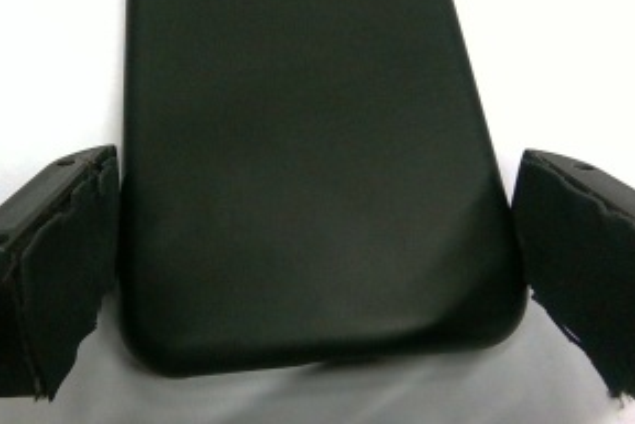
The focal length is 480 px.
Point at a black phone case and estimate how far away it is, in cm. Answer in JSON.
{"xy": [318, 248], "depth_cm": 8.1}
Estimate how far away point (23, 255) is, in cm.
6.0
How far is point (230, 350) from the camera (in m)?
0.08
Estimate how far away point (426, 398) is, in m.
0.09
